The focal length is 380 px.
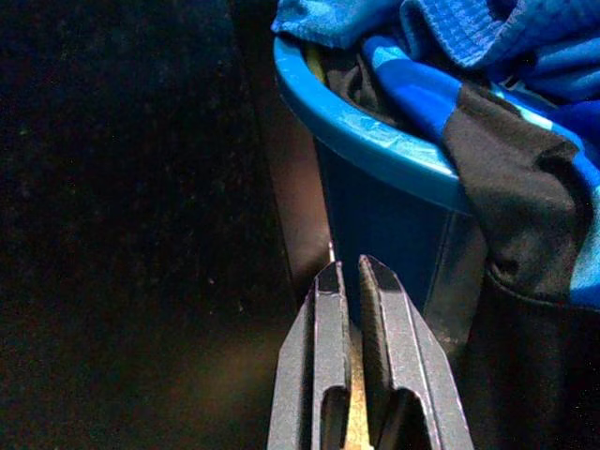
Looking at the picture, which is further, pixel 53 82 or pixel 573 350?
pixel 53 82

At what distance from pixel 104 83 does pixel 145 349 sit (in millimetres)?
131

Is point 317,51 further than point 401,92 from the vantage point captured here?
Yes

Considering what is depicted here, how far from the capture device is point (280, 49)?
0.19 m

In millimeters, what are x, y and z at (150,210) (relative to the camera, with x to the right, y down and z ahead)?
(-74, -9, 185)

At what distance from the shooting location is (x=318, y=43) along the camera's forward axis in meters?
0.20

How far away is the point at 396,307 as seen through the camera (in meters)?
0.08

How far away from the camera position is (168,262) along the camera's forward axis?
20.6 cm

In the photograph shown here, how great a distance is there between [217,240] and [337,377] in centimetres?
18.8

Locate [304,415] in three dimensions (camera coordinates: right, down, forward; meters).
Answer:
(0.000, 0.032, 0.066)

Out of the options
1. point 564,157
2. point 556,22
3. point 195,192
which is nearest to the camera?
point 564,157

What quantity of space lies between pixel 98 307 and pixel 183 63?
12.1 cm

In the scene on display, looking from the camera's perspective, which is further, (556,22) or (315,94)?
(315,94)

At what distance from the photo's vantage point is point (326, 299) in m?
0.09

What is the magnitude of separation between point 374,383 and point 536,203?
62 millimetres

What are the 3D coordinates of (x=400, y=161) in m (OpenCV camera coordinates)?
(0.031, -0.022, 0.124)

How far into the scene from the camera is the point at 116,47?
0.15 meters

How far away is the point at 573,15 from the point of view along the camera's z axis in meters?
0.12

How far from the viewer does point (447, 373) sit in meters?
0.07

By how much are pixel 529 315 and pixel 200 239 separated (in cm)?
17.5

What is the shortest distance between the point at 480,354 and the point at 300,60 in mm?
146

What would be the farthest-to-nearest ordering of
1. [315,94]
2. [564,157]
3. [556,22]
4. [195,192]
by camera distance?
[195,192], [315,94], [556,22], [564,157]

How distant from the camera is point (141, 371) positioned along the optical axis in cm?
20.2
